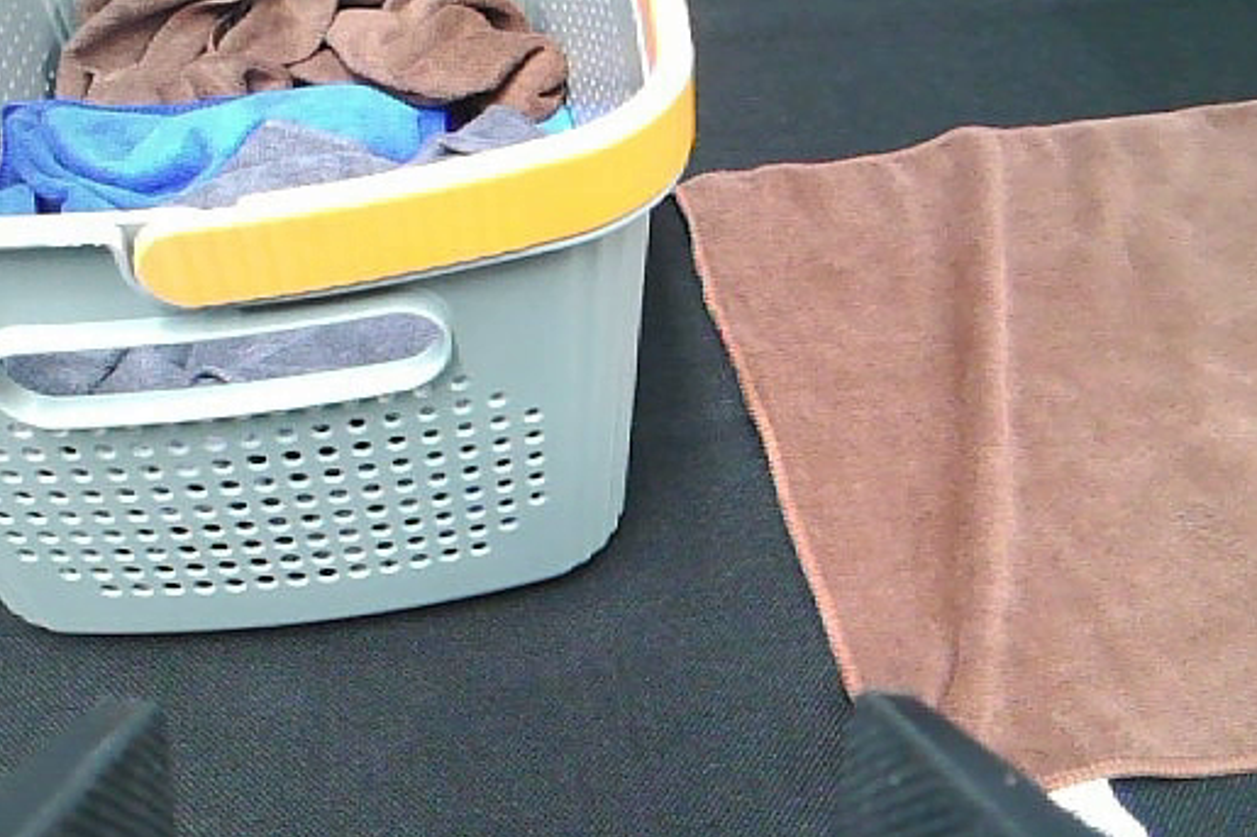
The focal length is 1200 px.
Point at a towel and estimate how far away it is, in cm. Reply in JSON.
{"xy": [438, 37], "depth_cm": 54.2}
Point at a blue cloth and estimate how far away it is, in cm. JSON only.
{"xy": [74, 154], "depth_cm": 48.5}
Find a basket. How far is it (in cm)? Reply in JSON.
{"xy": [447, 469], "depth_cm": 36.6}
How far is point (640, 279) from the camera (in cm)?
35.1
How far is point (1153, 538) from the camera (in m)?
0.433
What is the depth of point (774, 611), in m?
0.424
